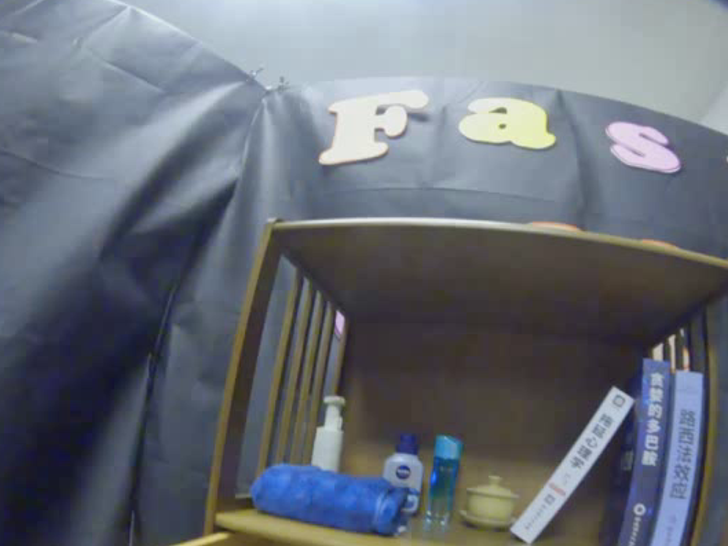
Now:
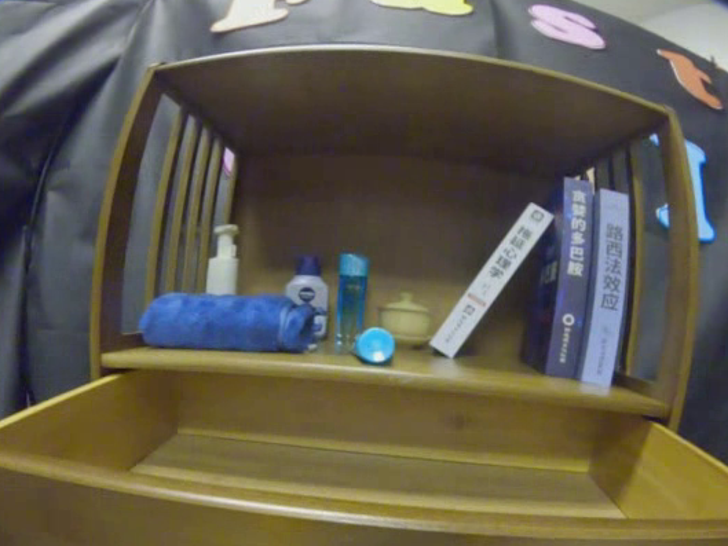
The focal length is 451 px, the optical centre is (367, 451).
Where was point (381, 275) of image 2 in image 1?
[473, 457]
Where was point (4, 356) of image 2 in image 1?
[119, 479]
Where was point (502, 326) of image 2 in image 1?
[584, 506]
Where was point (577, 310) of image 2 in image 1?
[648, 499]
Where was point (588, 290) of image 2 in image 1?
[659, 480]
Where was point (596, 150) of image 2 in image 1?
[674, 317]
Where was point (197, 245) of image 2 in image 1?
[308, 412]
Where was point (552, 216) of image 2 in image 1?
[632, 401]
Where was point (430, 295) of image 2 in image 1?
[516, 477]
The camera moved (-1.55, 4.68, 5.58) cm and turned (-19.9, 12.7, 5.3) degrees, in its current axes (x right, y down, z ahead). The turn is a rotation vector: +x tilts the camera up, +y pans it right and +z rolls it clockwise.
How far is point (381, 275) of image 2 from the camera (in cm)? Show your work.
In image 1: (473, 457)
Lens distortion: too large to triangulate
Depth by eye: about 63.6 cm
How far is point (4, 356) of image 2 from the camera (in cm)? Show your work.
In image 1: (119, 479)
Lens distortion: too large to triangulate
Depth by eye: about 54.3 cm
